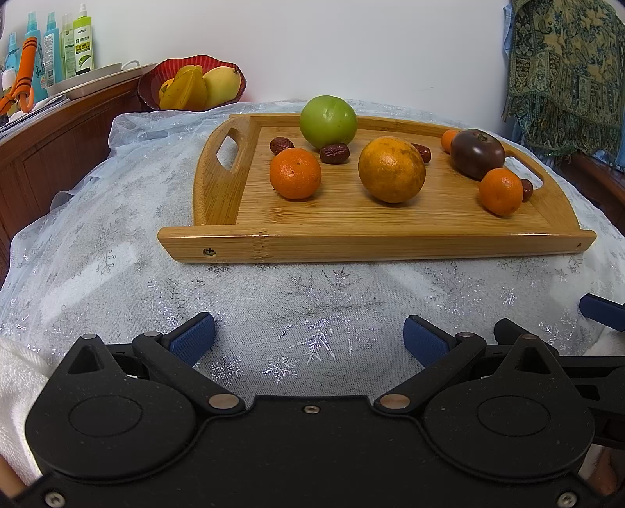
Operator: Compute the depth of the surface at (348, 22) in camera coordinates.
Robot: 53.4 centimeters
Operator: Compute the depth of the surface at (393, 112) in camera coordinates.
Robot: 51.0 centimeters
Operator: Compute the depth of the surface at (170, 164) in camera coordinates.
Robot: 29.6 centimeters
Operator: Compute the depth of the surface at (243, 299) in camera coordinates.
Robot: 16.8 centimeters
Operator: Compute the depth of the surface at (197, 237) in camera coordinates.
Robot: 16.3 centimeters
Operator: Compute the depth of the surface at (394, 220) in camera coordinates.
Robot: 21.4 centimeters
